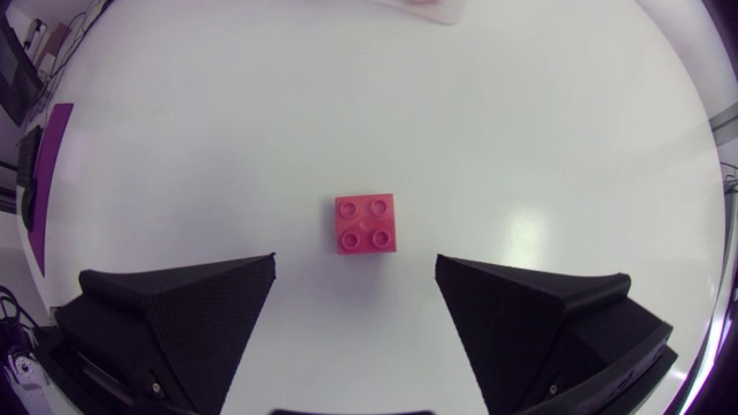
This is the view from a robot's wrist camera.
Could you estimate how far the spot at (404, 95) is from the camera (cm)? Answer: 16.9 centimetres
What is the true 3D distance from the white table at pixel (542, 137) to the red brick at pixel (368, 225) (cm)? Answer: 14.4 centimetres
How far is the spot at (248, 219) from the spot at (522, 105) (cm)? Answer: 21.4 centimetres
